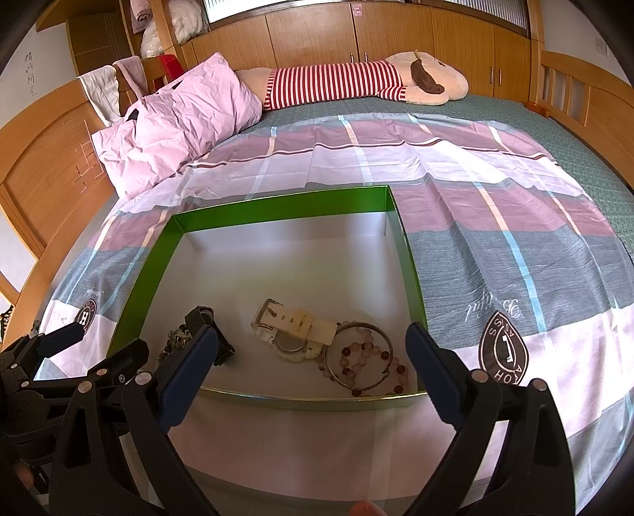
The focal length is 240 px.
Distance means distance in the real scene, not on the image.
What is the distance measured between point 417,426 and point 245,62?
4.416 feet

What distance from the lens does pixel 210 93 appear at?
1.899 ft

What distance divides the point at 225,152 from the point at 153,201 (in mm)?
231

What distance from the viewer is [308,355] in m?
0.201

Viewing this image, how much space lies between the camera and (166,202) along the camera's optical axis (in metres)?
0.466

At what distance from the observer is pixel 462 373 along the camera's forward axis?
0.064 metres

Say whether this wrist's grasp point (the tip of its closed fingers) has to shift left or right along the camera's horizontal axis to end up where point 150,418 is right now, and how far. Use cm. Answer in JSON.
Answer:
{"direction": "left", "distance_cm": 4.4}

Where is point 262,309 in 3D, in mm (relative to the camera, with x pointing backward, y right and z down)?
(-189, -40, 40)

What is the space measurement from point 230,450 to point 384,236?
0.947 ft

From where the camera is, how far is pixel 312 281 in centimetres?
26.9

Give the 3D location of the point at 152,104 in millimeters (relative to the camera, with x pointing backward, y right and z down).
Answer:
(-475, -456, -440)

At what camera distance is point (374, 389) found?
17.9 cm

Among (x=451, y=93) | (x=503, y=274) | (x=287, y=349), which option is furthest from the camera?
(x=451, y=93)

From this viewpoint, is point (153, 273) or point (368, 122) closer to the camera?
point (153, 273)

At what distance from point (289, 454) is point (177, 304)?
223 mm

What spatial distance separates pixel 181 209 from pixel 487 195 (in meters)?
0.549

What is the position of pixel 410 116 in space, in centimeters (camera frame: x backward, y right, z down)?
(-55.6, 27.1, -39.6)

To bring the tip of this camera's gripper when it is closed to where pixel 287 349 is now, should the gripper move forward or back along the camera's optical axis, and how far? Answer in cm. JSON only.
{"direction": "forward", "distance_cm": 7.6}

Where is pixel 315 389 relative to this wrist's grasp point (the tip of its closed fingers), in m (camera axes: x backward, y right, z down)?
(-0.063, 0.001, 0.076)

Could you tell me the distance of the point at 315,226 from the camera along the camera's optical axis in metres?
0.291

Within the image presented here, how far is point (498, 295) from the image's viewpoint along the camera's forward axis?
210 mm

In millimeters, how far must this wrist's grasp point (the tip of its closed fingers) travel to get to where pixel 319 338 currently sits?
48

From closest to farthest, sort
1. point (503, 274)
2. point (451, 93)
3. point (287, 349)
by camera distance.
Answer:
point (287, 349) < point (503, 274) < point (451, 93)

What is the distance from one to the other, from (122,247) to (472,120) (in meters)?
0.911

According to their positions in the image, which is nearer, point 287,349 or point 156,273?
point 287,349

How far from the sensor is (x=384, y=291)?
24.4 cm

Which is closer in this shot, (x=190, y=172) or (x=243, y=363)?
(x=243, y=363)
